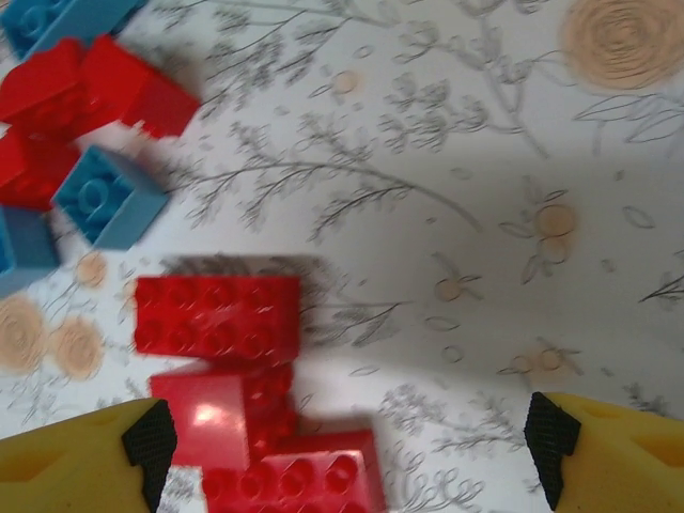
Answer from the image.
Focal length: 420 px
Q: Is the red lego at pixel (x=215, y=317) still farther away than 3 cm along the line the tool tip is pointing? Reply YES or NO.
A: YES
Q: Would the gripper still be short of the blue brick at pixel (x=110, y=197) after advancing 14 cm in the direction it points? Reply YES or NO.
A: NO
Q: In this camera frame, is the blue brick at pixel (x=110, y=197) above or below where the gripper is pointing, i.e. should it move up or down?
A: It has to go up to point at the blue brick at pixel (x=110, y=197).
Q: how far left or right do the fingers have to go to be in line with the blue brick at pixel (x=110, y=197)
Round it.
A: Maybe 10 cm to the left.
